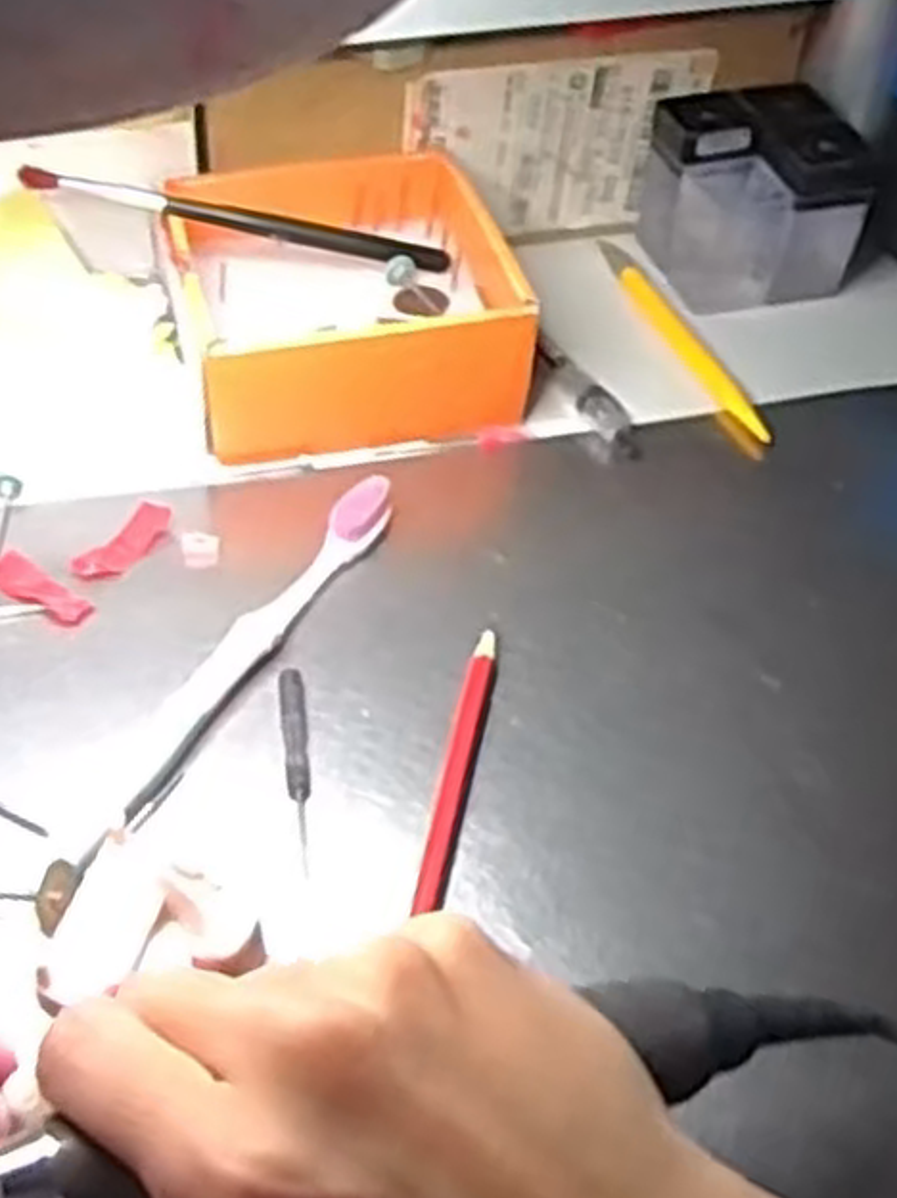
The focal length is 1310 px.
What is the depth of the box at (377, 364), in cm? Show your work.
Edge pixels: (175, 309), (541, 309)
True size parallel to the image plane ≈ 14.1 cm
Size in the image = 541 − 175 = 366 px
Depth = focal length × true size / size in the image = 1310 × 14.1 / 366 = 50.5 cm
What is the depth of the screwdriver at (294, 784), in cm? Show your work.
Edge pixels: (289, 667), (307, 874)
True size parallel to the image plane ≈ 6.0 cm
Size in the image = √((307 − 289)² + (874 − 667)²) = 208 px
Depth = focal length × true size / size in the image = 1310 × 6.0 / 208 = 37.8 cm
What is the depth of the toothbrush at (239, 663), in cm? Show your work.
Edge pixels: (390, 480), (110, 812)
True size parallel to the image plane ≈ 13.3 cm
Size in the image = √((390 − 110)² + (812 − 480)²) = 434 px
Depth = focal length × true size / size in the image = 1310 × 13.3 / 434 = 40.1 cm
